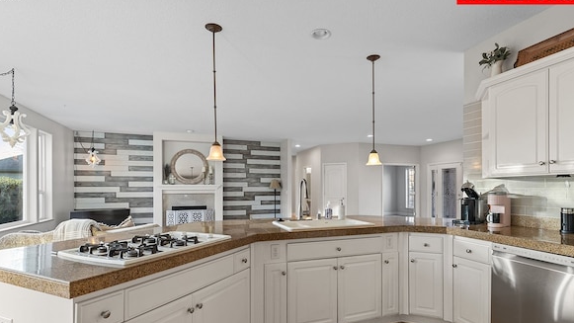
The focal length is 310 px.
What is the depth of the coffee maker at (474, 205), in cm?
274.4
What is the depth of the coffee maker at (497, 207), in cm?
258.2
